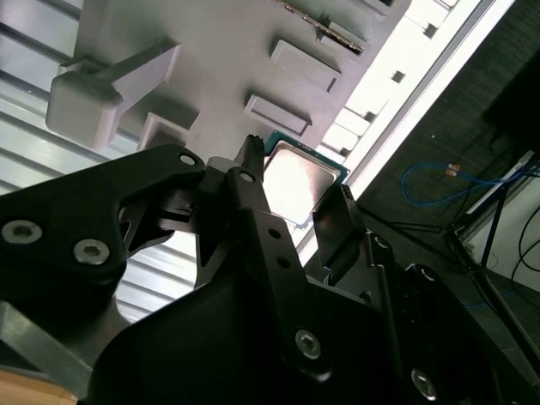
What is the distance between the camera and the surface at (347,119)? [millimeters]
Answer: roughly 305 mm
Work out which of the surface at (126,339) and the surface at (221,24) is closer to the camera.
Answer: the surface at (126,339)
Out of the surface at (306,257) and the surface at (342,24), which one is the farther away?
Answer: the surface at (306,257)
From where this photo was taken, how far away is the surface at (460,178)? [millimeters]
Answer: roughly 1293 mm
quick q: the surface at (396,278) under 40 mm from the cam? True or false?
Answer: false
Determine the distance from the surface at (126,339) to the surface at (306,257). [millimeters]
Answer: roughly 346 mm
